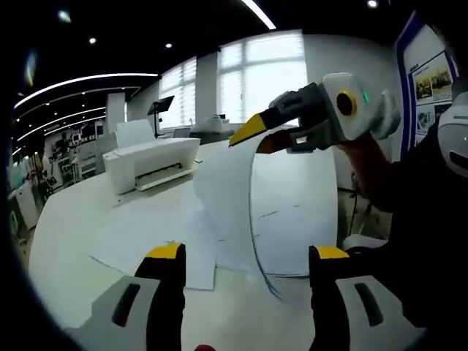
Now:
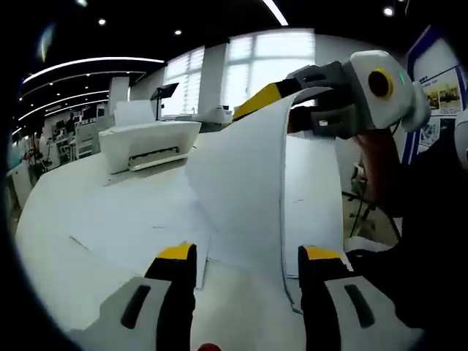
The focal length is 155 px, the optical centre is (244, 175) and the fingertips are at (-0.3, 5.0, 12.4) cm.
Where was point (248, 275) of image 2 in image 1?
[252, 277]
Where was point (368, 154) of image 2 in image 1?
[351, 158]
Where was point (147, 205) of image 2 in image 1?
[158, 222]
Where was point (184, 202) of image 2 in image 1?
[192, 216]
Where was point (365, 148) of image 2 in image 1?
[348, 153]
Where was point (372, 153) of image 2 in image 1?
[355, 157]
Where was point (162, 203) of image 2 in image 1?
[172, 219]
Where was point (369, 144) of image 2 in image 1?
[350, 150]
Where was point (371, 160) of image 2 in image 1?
[355, 163]
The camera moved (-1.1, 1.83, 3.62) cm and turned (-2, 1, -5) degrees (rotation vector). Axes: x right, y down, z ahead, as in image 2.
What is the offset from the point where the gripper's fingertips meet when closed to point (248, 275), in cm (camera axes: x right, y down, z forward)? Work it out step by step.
Same point in image 1: (252, 277)
Lens distortion: too large to triangulate
Estimated depth ≈ 16.6 cm
Right of the camera ≈ 0.6 cm
Down from the camera ≈ 12.7 cm
From the fingertips = (right, down, depth) − fingertips = (0.6, 12.7, 16.6) − (-0.3, 5.0, 12.4) = (0.9, 7.7, 4.2) cm
Between the fingers? no
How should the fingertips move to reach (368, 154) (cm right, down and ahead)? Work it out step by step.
Same point in image 1: (351, 158)
Lens distortion: too large to triangulate
Estimated depth ≈ 18.2 cm
Right of the camera ≈ 19.3 cm
Down from the camera ≈ -3.2 cm
From the fingertips = (right, down, depth) − fingertips = (19.3, -3.2, 18.2) − (-0.3, 5.0, 12.4) = (19.6, -8.2, 5.8) cm
Between the fingers? no
